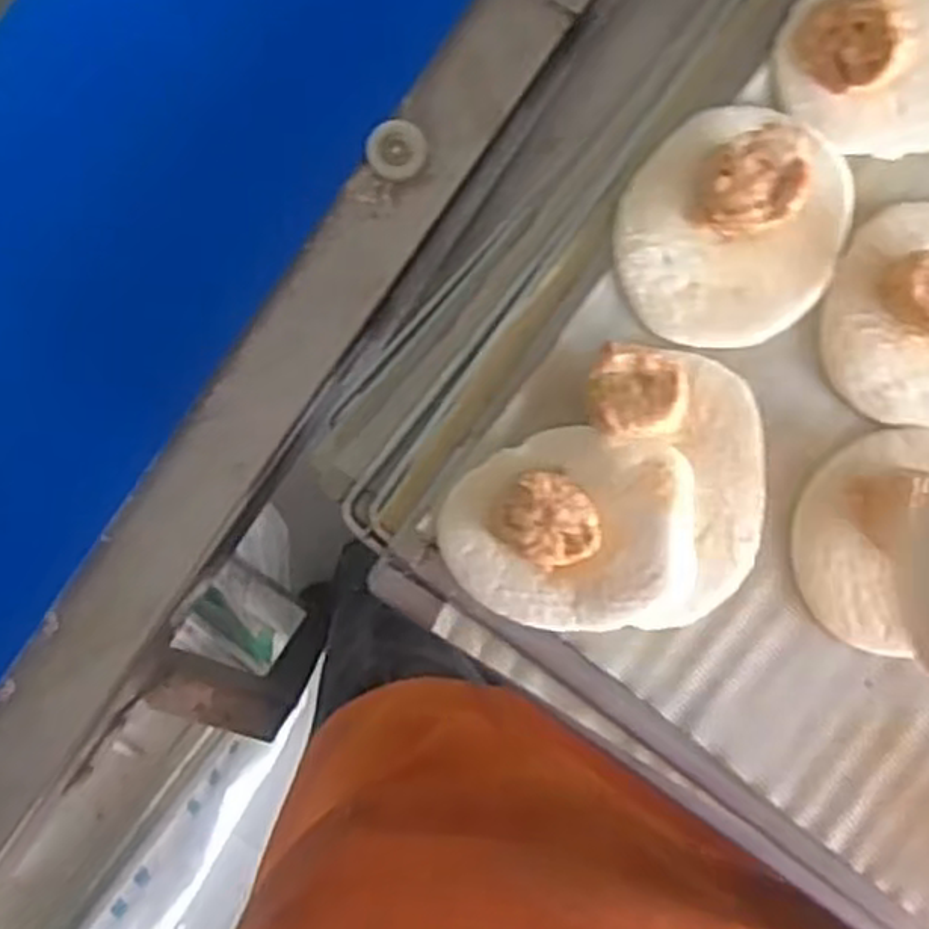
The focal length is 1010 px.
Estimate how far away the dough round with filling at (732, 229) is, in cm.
42.3
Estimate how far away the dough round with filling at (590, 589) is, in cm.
42.3
